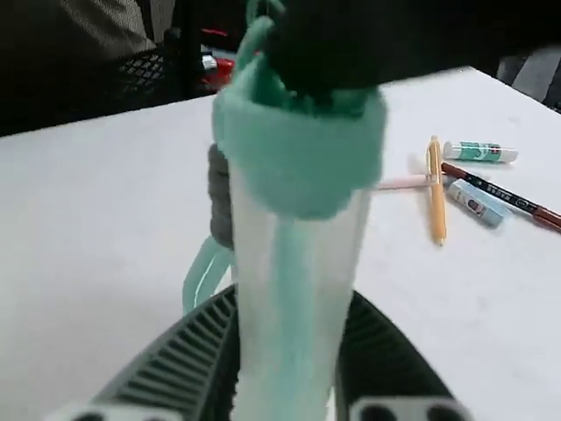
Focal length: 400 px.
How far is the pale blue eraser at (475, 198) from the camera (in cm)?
34.3
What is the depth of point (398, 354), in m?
0.09
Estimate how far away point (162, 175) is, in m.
0.38
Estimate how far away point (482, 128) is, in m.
0.44
